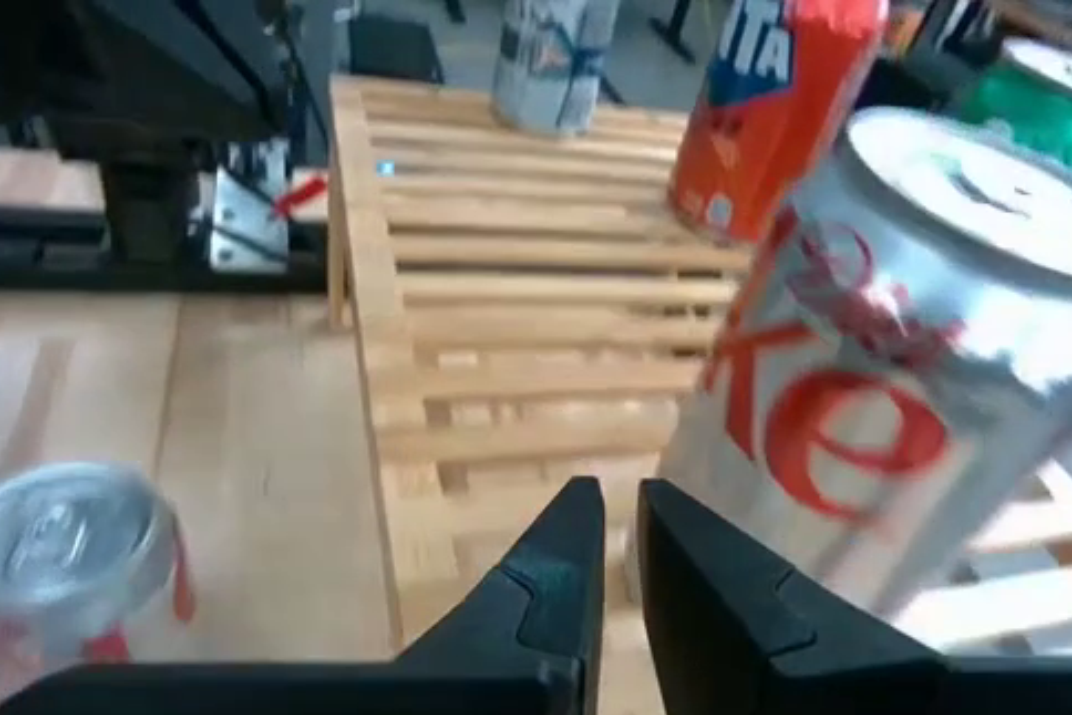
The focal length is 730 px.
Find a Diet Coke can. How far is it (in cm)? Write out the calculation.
Location: (922, 353)
Endpoints: (758, 256), (1057, 446)
Apparent size = √((1057 − 758)² + (446 − 256)²) = 354 px
Physical size ≈ 5.9 cm
Depth = focal length × physical size / apparent size = 730 × 5.9 / 354 = 12.2 cm
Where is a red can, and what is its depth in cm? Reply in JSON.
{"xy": [796, 54], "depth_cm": 28.8}
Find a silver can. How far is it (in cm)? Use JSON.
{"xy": [67, 585], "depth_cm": 20.7}
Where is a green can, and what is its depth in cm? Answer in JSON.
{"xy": [1066, 107], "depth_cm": 20.3}
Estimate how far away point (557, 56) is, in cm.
36.4
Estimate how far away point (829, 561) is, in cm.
13.9
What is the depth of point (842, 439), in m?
0.126
